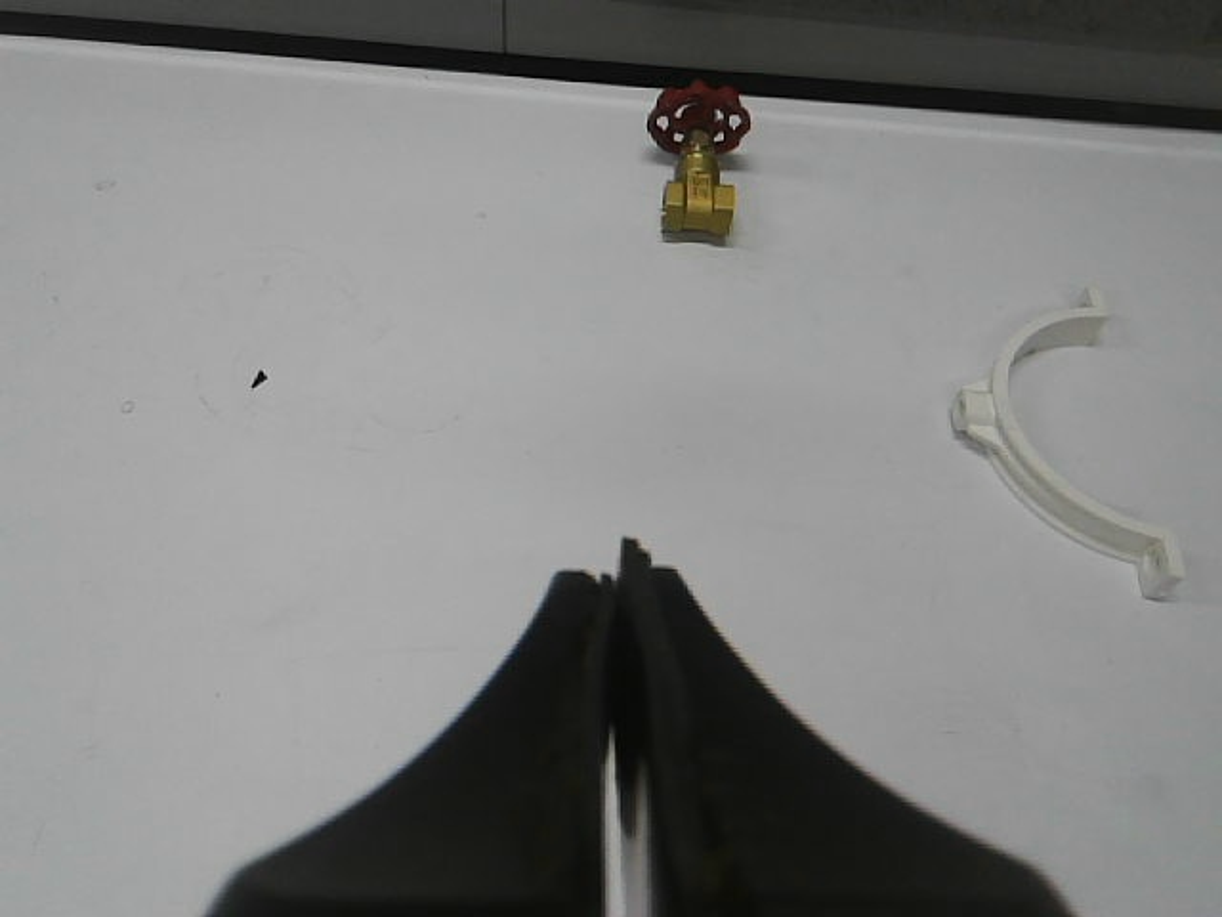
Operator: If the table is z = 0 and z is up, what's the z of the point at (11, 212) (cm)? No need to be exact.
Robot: Its height is 0 cm.
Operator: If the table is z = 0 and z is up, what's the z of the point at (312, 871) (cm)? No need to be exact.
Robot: It's 26 cm up.
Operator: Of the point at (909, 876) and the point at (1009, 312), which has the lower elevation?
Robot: It's the point at (1009, 312).
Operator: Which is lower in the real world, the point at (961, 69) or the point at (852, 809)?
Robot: The point at (961, 69) is lower.
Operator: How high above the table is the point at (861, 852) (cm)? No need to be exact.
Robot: Its height is 25 cm.
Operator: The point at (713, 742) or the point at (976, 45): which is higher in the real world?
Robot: It's the point at (713, 742).
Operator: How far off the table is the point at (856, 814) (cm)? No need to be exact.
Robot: It's 25 cm up.
